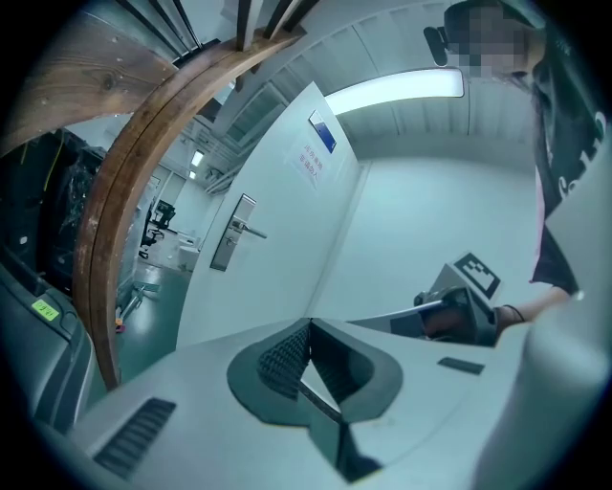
1. Looking at this photo, is the spot at (271, 209) or the spot at (412, 195) farther from where the picture was taken?
[A] the spot at (271, 209)
[B] the spot at (412, 195)
[B] the spot at (412, 195)
2. Looking at this photo, is the spot at (215, 124) or the spot at (357, 276) farther from where the picture was taken?
[A] the spot at (357, 276)
[B] the spot at (215, 124)
[B] the spot at (215, 124)
3. Looking at this photo, is the spot at (398, 273) or the spot at (182, 208) farther from where the picture was taken?
[A] the spot at (398, 273)
[B] the spot at (182, 208)
[B] the spot at (182, 208)
4. Report the depth value at the spot at (348, 296).
[A] 2014 millimeters
[B] 4020 millimeters
[C] 505 millimeters
[D] 1009 millimeters
[D] 1009 millimeters
5. How far would I have to move to get from the spot at (357, 276) to the spot at (215, 124) in a straight line?
[A] 1052 millimeters
[B] 2870 millimeters
[C] 4739 millimeters
[D] 1738 millimeters
[B] 2870 millimeters
